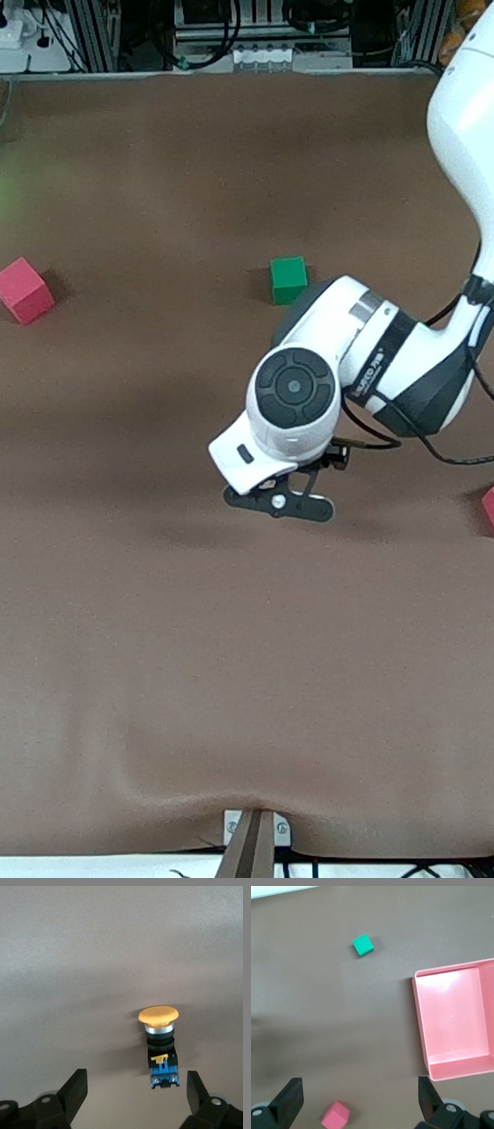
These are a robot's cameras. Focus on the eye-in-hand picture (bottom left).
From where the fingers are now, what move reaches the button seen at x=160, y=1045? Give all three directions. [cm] 2.1 to the right, then 2.5 up, then 2.8 forward
